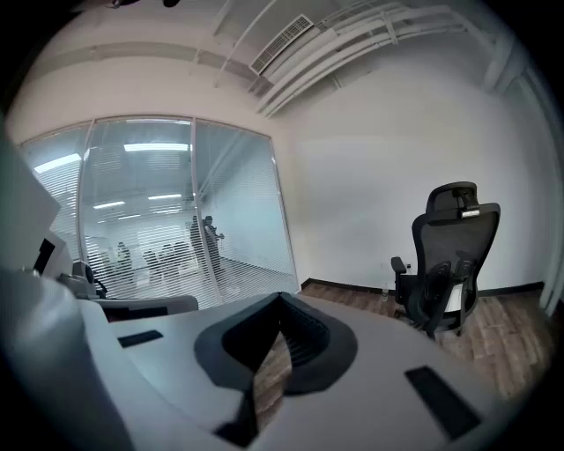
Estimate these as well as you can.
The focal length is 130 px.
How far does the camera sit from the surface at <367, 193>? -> About 126.1 centimeters.
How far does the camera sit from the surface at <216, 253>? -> About 115.5 centimeters.
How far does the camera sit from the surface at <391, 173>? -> About 105.0 centimeters.
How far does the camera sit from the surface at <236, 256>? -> About 128.2 centimeters.
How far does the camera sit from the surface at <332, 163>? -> About 146.4 centimeters.
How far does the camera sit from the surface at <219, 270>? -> About 115.4 centimeters.
